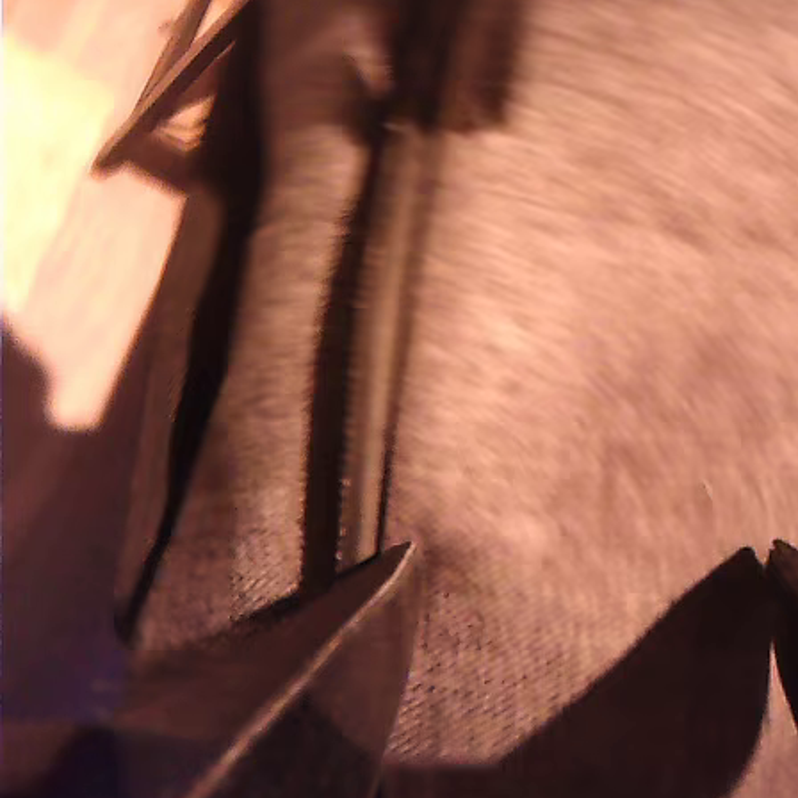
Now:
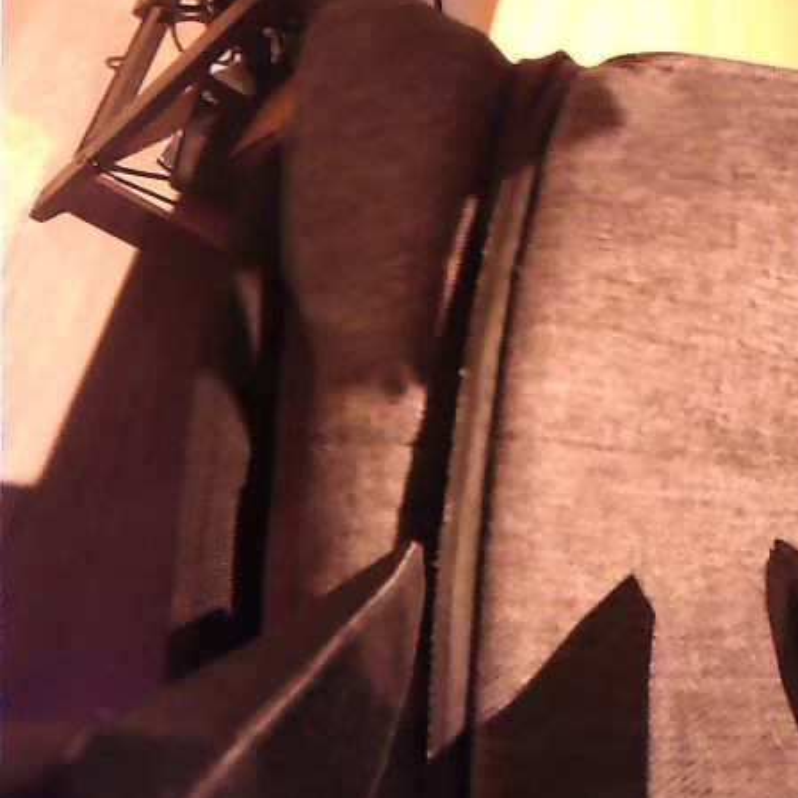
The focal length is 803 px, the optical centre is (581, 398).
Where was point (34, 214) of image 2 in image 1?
[94, 171]
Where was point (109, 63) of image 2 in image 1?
[163, 29]
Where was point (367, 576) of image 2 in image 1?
on the gripper
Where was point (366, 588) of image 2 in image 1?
on the gripper
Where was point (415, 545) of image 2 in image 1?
on the gripper
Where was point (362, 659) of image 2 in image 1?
on the gripper
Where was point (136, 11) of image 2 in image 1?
out of view
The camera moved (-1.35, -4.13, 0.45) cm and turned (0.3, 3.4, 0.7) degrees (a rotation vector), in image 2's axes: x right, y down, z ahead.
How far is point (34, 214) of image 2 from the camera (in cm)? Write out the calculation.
Same point in image 1: (94, 171)
Lens distortion: small
Without the rotation = (94, 171) rotated by (-0.3, -3.4, -0.7) degrees = (24, 173)
Shift in y = 173 − 214 = -41 px
Pixels from centre = 173 − 398 = -225 px
Depth = (focal length × move down − pixels from centre × move ahead) / shift = (803 × (-4.13) − (-225) × 0.45) / (-41) = (-3316.39 − (-101.25)) / (-41) = -3215.14 / (-41) = 78.4 cm
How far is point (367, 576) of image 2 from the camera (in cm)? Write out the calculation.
Same point in image 1: it moves with the camera, so can't triangulate
Estimated depth ≈ 11.5 cm
